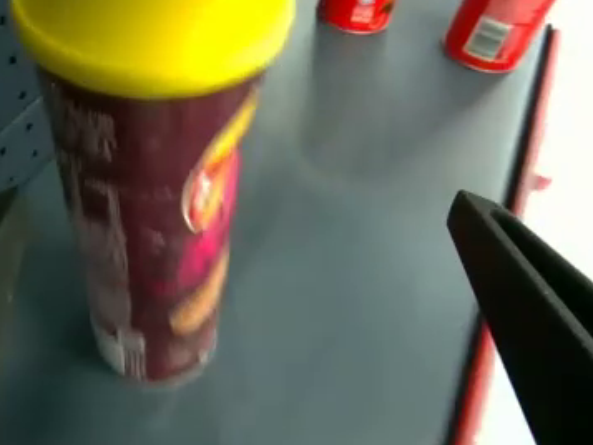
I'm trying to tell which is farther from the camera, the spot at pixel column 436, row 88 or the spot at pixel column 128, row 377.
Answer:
The spot at pixel column 436, row 88.
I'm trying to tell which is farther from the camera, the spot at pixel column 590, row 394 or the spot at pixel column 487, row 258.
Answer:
The spot at pixel column 487, row 258.
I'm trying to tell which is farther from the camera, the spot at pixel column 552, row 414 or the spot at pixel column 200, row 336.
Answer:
The spot at pixel column 200, row 336.
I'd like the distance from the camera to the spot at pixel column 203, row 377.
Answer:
~11.1 in.
